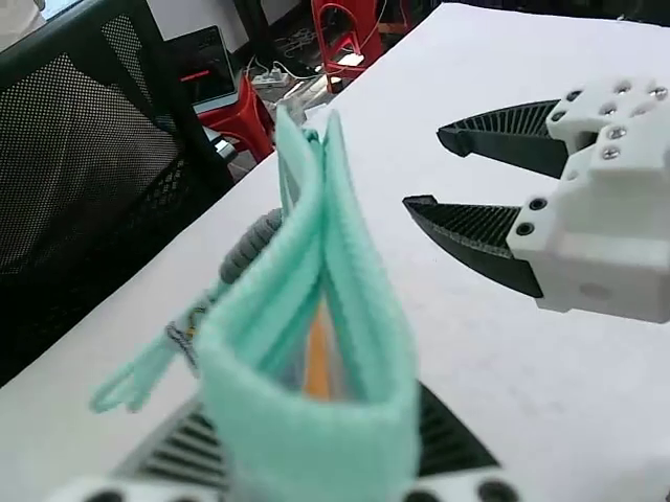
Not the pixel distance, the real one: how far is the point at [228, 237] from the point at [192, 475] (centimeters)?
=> 36.4 centimeters
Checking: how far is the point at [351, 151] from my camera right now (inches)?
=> 19.7 inches
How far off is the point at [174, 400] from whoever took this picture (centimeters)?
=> 38.6 centimeters
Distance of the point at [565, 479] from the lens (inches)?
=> 11.6 inches
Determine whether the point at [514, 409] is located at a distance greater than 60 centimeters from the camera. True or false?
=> False
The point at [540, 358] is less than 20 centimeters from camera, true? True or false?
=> False
